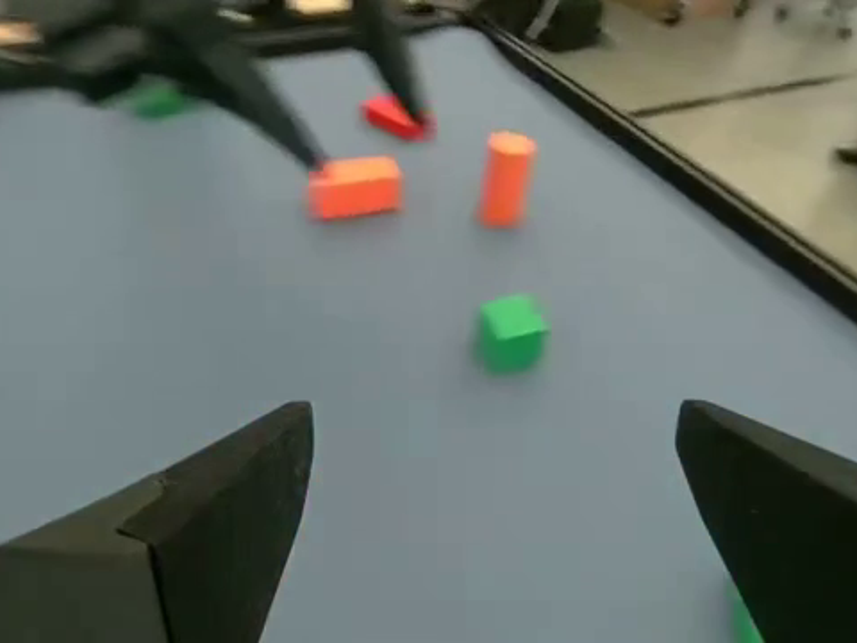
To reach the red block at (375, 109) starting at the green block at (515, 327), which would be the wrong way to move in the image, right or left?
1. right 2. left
1
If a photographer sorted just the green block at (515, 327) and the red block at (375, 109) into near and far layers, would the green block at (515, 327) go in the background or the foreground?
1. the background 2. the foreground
2
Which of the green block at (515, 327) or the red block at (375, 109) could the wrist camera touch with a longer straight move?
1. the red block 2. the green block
1
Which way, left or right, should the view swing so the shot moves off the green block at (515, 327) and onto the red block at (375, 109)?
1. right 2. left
2
